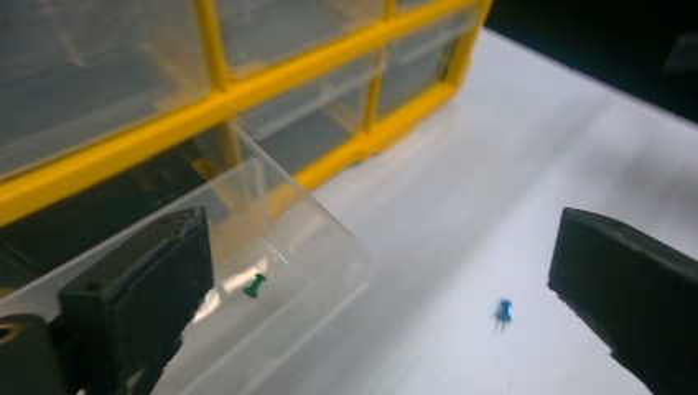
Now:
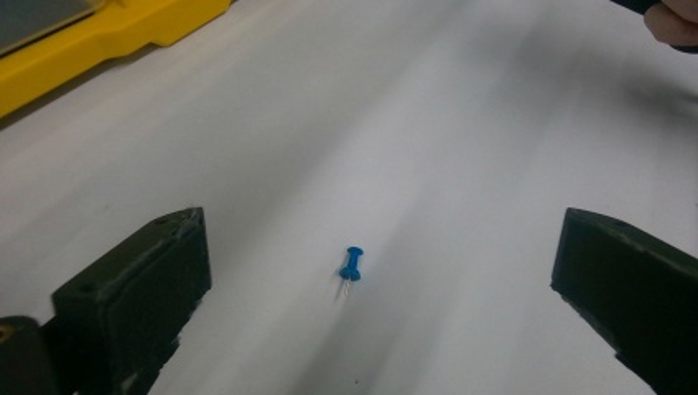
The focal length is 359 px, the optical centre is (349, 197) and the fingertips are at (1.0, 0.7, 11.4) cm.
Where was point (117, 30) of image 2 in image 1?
[364, 148]
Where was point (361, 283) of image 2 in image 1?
[511, 323]
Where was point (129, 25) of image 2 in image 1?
[369, 146]
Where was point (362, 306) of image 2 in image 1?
[512, 339]
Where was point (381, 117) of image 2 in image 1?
[519, 214]
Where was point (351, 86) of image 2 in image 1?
[497, 190]
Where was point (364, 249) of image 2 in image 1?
[512, 300]
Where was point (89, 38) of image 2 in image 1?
[351, 153]
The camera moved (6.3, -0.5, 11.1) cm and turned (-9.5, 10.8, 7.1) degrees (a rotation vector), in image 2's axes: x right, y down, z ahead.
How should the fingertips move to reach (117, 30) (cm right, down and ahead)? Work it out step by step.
In image 1: (364, 148)
Lens distortion: small
With the camera's turn undone = (364, 148) rotated by (9.5, -10.8, -7.1) degrees = (285, 87)
Parallax in x = 285 − 117 = 168 px
Pixels from centre = 285 − 349 = -64 px
Depth = (focal length × move right − pixels from centre × move ahead) ÷ parallax = (359 × 6.3 − (-64) × 11.1) ÷ 168 = (2261.7 − (-710.4)) ÷ 168 = 2972.1 ÷ 168 = 17.7 cm
Right of the camera ≈ -11.6 cm
Down from the camera ≈ -8.4 cm
Offset = (right, down, depth) − fingertips = (-11.6, -8.4, 17.7) − (1.0, 0.7, 11.4) = (-12.6, -9.1, 6.3) cm
Between the fingers? no
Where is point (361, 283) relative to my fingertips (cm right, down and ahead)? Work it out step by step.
In image 1: (511, 323)
Lens distortion: small
With the camera's turn undone = (511, 323) rotated by (9.5, -10.8, -7.1) degrees = (440, 239)
Parallax in x = 440 − 361 = 79 px
Pixels from centre = 440 − 349 = 91 px
Depth = (focal length × move right − pixels from centre × move ahead) ÷ parallax = (359 × 6.3 − 91 × 11.1) ÷ 79 = (2261.7 − 1010.1) ÷ 79 = 1251.6 ÷ 79 = 15.8 cm
Right of the camera = (x − centre x) × depth ÷ focal length = (361 − 349) × 15.8 ÷ 359 = 0.5 cm
Down from the camera = (y − centre y) × depth ÷ focal length = (283 − 197) × 15.8 ÷ 359 = 3.8 cm
Offset = (right, down, depth) − fingertips = (0.5, 3.8, 15.8) − (1.0, 0.7, 11.4) = (-0.5, 3.1, 4.4) cm
Between the fingers? no
